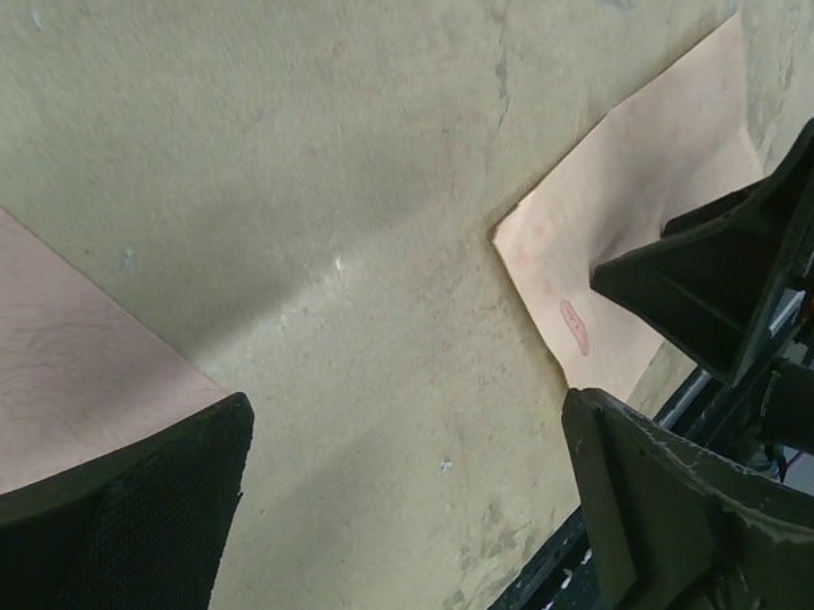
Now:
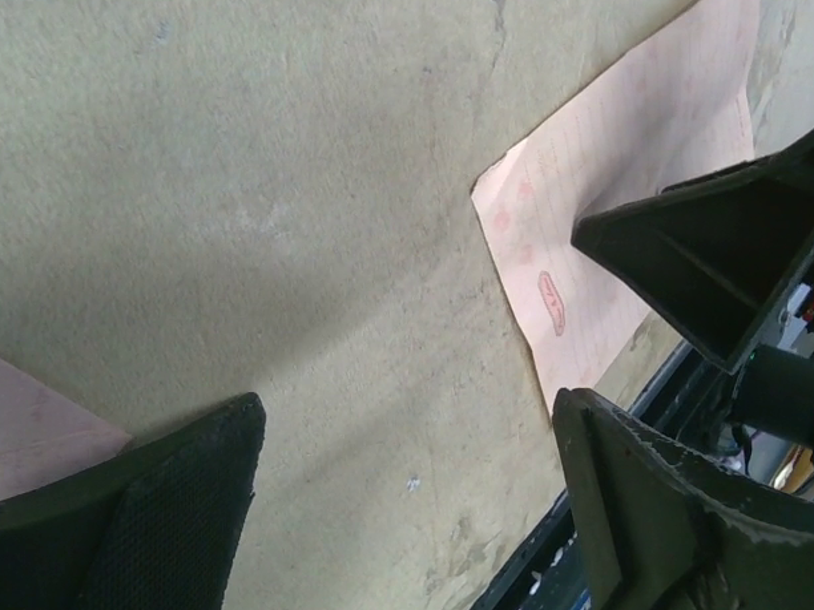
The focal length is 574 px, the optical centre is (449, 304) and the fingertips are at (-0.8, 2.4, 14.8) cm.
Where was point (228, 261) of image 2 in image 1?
[300, 272]
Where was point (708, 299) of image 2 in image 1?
[704, 324]
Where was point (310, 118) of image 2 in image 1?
[358, 170]
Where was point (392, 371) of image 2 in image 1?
[425, 365]
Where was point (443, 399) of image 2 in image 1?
[470, 393]
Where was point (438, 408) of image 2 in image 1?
[466, 401]
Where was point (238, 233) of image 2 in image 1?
[307, 252]
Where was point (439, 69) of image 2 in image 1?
[455, 130]
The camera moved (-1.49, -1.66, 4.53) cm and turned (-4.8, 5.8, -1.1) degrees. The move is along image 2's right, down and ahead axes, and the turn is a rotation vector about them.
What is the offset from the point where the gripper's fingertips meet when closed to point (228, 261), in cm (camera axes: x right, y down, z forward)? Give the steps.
Same point in image 1: (300, 272)
Lens distortion: small
Corrected for the turn = (300, 272) rotated by (4.8, -5.8, 1.1) degrees = (236, 218)
Shift in y = 218 - 261 = -43 px
Pixels from centre = 218 - 304 = -86 px
Depth = (focal length · move down - pixels from centre · move ahead) / shift = (574 · (-1.66) - (-86) · 4.53) / (-43) = (-952.84 - (-389.58)) / (-43) = -563.26 / (-43) = 13.1 cm
Right of the camera = (x - centre x) · depth / focal length = (228 - 449) · 13.1 / 574 = -5.0 cm
Down from the camera = (y - centre y) · depth / focal length = (261 - 304) · 13.1 / 574 = -1.0 cm
From the fingertips = (right, down, depth) - fingertips = (-5.0, -1.0, 13.1) - (-0.8, 2.4, 14.8) = (-4.2, -3.4, -1.7) cm
Would the fingertips close on that exact spot? no
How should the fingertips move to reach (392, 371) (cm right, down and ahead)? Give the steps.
Same point in image 1: (425, 365)
Lens distortion: small
Corrected for the turn = (425, 365) rotated by (4.8, -5.8, 1.1) degrees = (366, 316)
Shift in y = 316 - 371 = -55 px
Pixels from centre = 316 - 304 = 12 px
Depth = (focal length · move down - pixels from centre · move ahead) / shift = (574 · (-1.66) - 12 · 4.53) / (-55) = (-952.84 - 54.36) / (-55) = -1007.2 / (-55) = 18.3 cm
Right of the camera = (x - centre x) · depth / focal length = (392 - 449) · 18.3 / 574 = -1.8 cm
Down from the camera = (y - centre y) · depth / focal length = (371 - 304) · 18.3 / 574 = 2.1 cm
From the fingertips = (right, down, depth) - fingertips = (-1.8, 2.1, 18.3) - (-0.8, 2.4, 14.8) = (-1.0, -0.3, 3.5) cm
Would the fingertips close on that exact spot? no
